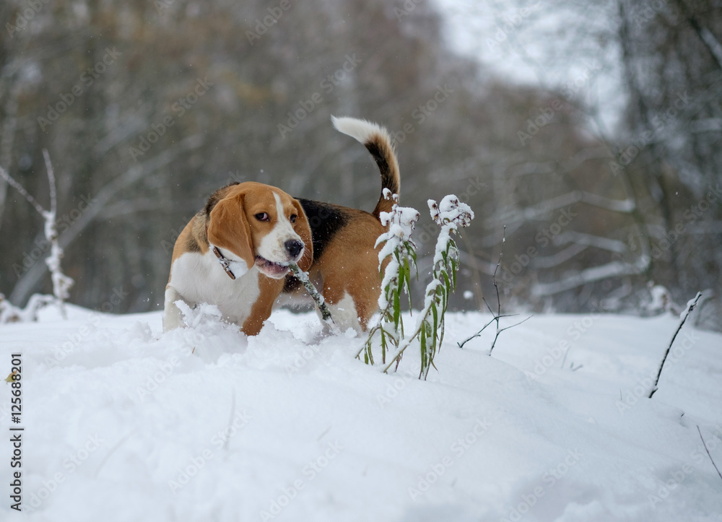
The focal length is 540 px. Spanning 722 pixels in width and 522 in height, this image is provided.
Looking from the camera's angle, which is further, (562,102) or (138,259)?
(138,259)

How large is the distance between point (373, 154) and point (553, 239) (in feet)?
33.3

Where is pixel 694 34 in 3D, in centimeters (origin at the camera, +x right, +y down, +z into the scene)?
(567, -385, 909)

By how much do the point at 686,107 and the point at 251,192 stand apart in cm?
893

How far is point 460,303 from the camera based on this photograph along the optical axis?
8.77m

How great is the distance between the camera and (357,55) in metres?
17.7

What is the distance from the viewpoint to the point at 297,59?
17.7 meters

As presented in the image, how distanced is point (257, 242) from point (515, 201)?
1259cm

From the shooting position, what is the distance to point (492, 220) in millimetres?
11789

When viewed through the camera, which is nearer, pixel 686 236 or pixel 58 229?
pixel 686 236

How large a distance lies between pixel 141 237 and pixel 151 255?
0.61 m

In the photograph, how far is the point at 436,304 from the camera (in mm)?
2143

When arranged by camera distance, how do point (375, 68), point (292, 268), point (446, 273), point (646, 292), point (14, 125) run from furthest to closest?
1. point (375, 68)
2. point (14, 125)
3. point (646, 292)
4. point (292, 268)
5. point (446, 273)

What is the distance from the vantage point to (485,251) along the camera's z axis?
577 inches

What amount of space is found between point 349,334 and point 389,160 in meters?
1.28

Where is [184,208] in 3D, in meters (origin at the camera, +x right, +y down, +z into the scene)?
(-5.04, -1.50, 15.30)

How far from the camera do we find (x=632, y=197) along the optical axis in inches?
376

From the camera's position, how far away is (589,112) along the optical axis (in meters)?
9.71

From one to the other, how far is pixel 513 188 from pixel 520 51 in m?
4.61

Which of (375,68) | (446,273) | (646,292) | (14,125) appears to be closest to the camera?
(446,273)

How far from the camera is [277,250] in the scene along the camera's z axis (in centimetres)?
286

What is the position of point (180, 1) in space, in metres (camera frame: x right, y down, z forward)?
(-5.20, -7.47, 15.40)

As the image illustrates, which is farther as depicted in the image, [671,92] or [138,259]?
[138,259]
